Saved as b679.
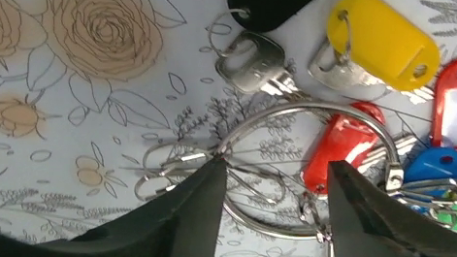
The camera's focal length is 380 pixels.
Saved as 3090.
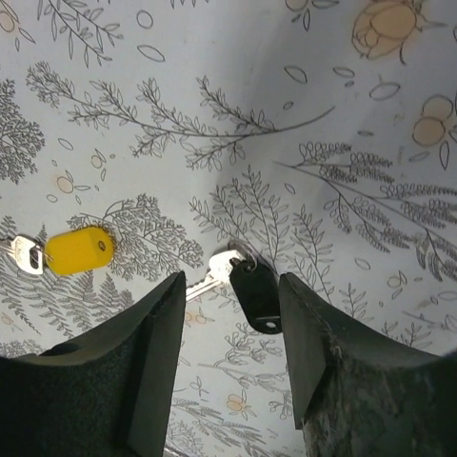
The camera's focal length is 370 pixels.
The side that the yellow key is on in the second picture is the left.
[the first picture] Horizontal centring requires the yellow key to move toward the left.
